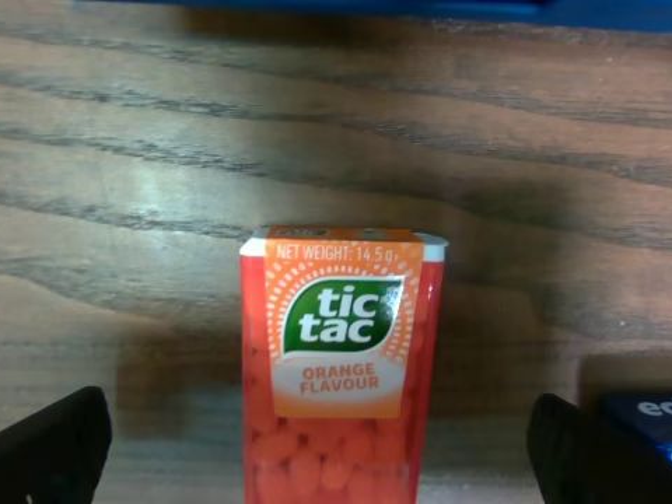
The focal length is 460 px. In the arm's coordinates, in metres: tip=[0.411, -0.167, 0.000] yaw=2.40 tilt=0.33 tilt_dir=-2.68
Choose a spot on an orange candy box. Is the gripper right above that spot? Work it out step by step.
Orange candy box: pixel (342, 349)
Going straight down, the gripper lands at: (310, 421)
Gap right in the image ≈ 0.005 m
Gap up in the image ≈ 0.018 m
Image right, in the arm's axes = (cos(yaw), sin(yaw)) = (cos(2.40), sin(2.40)) = (-0.737, 0.675)
Image up, in the arm's axes = (-sin(yaw), cos(yaw)) = (-0.675, -0.737)
Move = gap right × image right + gap up × image up = 0.005 × (-0.737, 0.675) + 0.018 × (-0.675, -0.737) = (-0.016, -0.010) m
Goal = tip + move = (0.411, -0.167) + (-0.016, -0.010) = (0.395, -0.177) m
Length of the move = √((-0.016)² + (-0.010)²) = 0.019 m
Lined up (within 0.02 m)? 0.019 < 0.02, so yes
